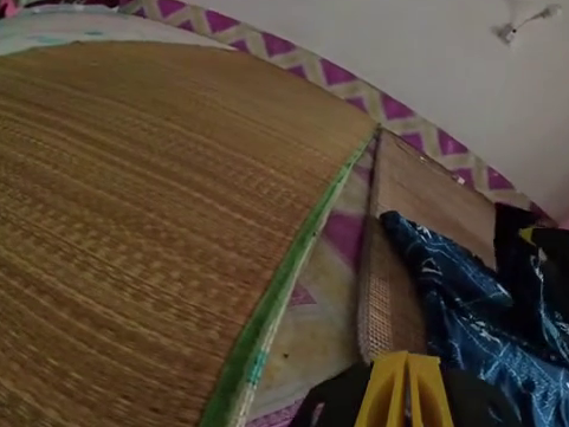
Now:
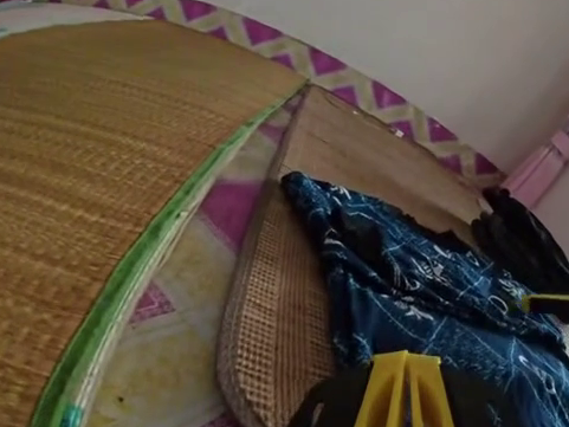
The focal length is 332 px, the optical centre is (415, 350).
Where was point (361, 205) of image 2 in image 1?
[439, 244]
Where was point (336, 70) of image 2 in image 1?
[405, 116]
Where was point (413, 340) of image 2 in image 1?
[486, 355]
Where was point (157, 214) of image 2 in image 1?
[300, 230]
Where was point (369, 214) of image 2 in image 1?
[446, 252]
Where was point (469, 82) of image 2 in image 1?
[526, 134]
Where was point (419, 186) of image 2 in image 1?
[482, 231]
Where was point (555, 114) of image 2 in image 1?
out of view
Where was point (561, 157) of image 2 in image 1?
out of view
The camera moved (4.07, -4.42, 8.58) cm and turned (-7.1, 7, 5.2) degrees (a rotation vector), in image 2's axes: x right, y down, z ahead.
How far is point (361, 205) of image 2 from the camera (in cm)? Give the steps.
Match in image 1: (439, 244)
Lens distortion: too large to triangulate
Depth ≈ 51.2 cm
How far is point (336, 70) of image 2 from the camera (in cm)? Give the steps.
Match in image 1: (405, 116)
Lens distortion: too large to triangulate
Depth ≈ 138.9 cm
